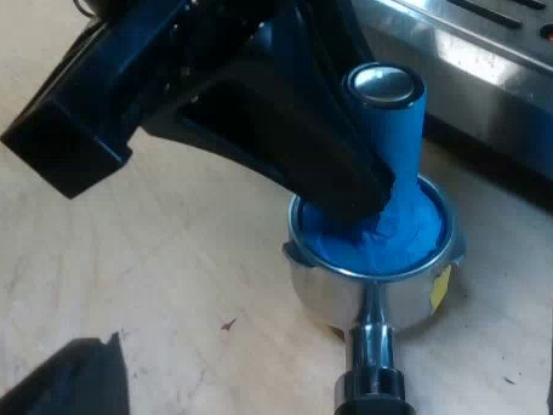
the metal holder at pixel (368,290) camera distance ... 23.6 centimetres.
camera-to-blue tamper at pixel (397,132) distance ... 21.4 centimetres.
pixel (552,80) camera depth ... 26.3 centimetres.
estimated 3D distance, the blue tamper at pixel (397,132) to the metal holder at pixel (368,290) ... 5.4 centimetres.
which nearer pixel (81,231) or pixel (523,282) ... Pixel (523,282).
